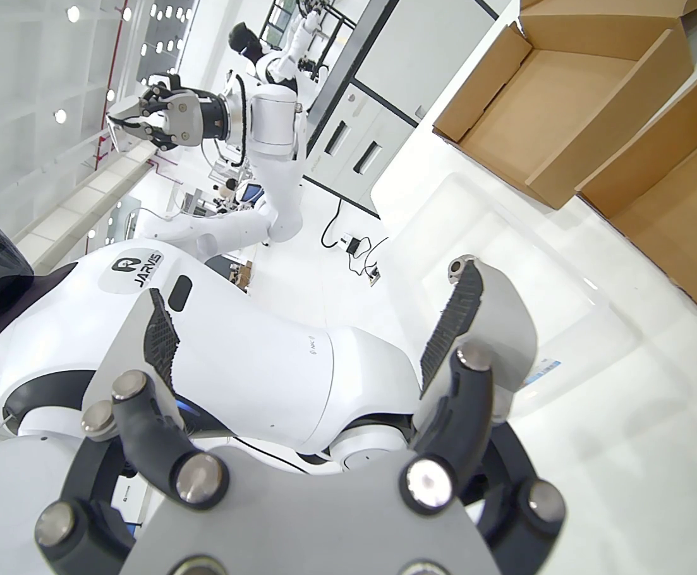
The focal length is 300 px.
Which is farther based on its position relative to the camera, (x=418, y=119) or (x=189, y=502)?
(x=418, y=119)

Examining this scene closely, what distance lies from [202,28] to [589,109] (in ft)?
23.480

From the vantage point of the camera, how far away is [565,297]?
0.364 metres

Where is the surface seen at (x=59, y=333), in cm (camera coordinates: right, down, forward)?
(-32.6, 5.4, 30.4)

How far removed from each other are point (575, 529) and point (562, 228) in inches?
12.58

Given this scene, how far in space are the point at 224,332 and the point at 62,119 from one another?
6322 mm

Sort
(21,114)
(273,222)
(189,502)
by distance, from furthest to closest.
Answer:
(21,114), (273,222), (189,502)

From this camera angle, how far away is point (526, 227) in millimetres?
434

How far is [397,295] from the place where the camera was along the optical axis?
607 mm

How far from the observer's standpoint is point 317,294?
2.650 metres

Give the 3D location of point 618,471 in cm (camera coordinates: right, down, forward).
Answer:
(23.6, 16.2, 27.4)

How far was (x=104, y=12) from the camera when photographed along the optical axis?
384.0 centimetres

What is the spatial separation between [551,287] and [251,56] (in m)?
2.298

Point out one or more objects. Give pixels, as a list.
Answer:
- ring (114,135)

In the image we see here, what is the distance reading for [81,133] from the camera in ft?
15.359

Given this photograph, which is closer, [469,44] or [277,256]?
[469,44]

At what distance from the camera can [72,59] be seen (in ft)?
12.278

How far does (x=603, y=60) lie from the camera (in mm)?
411
